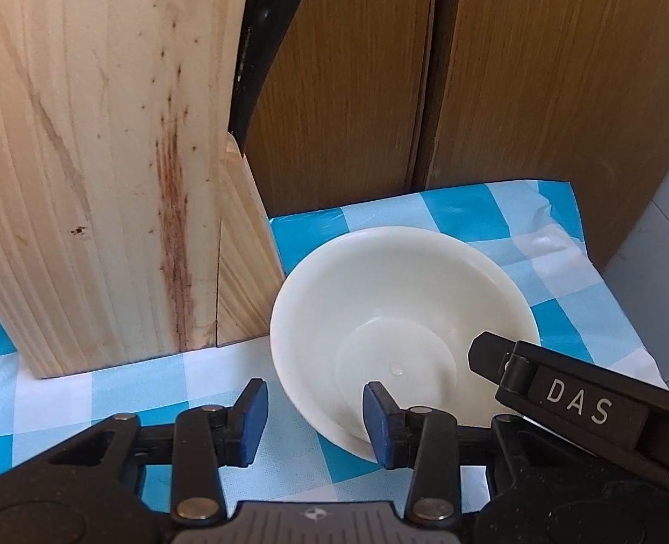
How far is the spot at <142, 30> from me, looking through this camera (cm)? The depth is 8.4 cm.
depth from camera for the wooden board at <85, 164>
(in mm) Around 107 mm.
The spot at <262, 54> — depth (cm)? 11.7 cm, roughly.
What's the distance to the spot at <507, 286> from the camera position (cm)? About 17.8 cm from the camera.
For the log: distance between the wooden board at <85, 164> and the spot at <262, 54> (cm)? Close to 6.8 cm.
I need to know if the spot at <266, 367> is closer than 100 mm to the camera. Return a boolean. false
